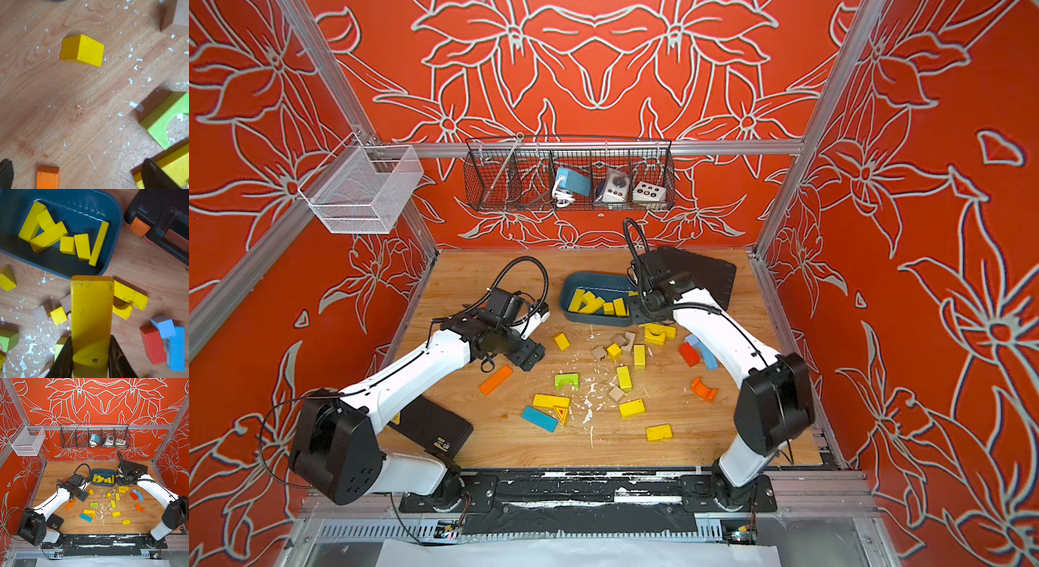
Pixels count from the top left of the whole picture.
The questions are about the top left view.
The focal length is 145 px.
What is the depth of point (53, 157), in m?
0.203
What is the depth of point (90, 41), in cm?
18.2
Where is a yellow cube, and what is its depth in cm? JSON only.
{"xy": [81, 50], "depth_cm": 17.5}
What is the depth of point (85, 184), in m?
0.198
